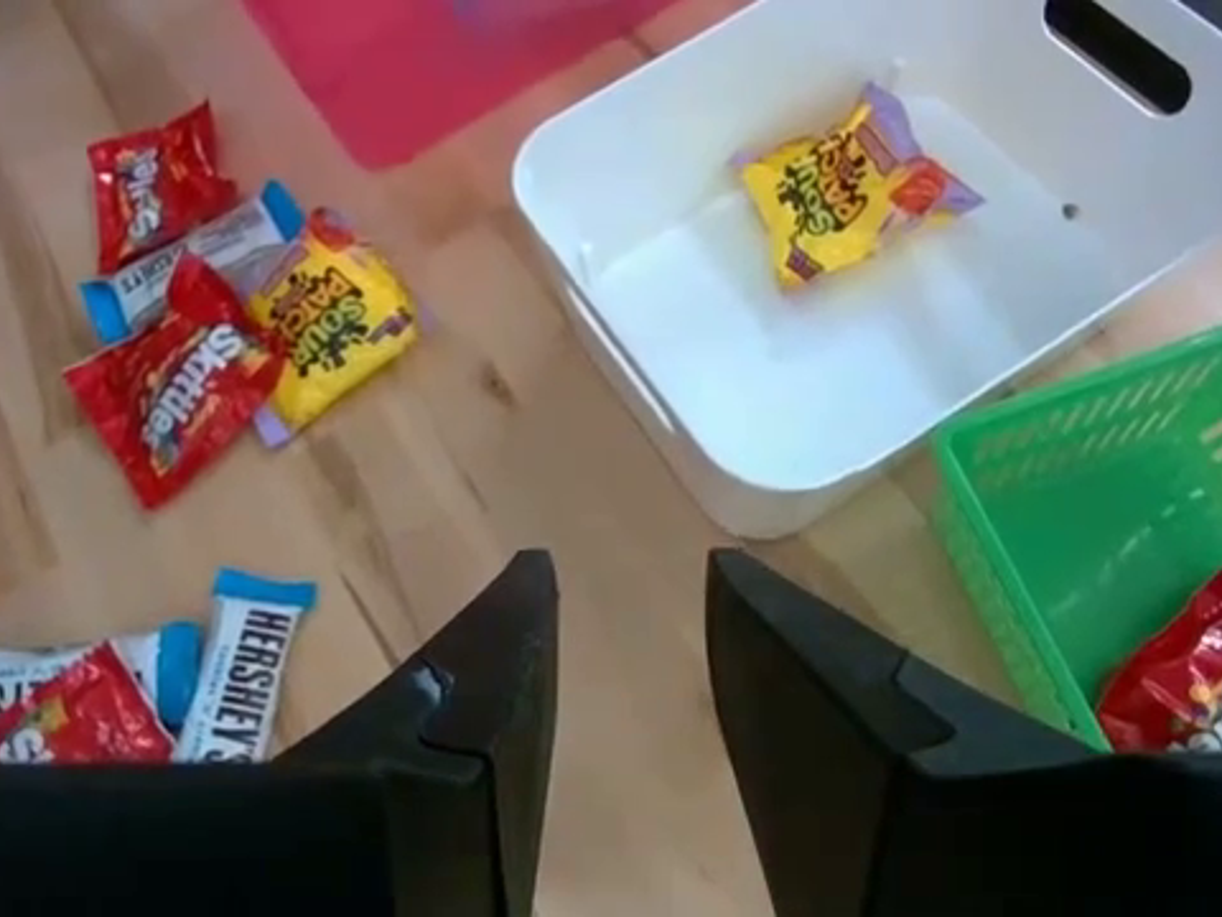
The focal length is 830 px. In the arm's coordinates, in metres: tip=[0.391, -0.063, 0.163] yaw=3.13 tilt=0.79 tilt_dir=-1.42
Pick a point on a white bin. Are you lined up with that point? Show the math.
White bin: pixel (780, 411)
Where the gripper would land if lowered vertically: (691, 722)
Offset right in the image: about 0.037 m
Offset up in the image: about 0.102 m
Image right, in the arm's axes = (cos(yaw), sin(yaw)) = (cos(3.13), sin(3.13)) = (-1.000, 0.012)
Image up, in the arm's axes = (-sin(yaw), cos(yaw)) = (-0.012, -1.000)
Move = offset right * image right + offset up * image up = 0.037 * (-1.000, 0.012) + 0.102 * (-0.012, -1.000) = (-0.038, -0.102) m
Goal = tip + move = (0.391, -0.063) + (-0.038, -0.102) = (0.353, -0.165) m
Length of the move = sqrt((-0.038)^2 + (-0.102)^2) = 0.109 m
Lined up (within 0.02 m)? 0.109 >= 0.02, so no
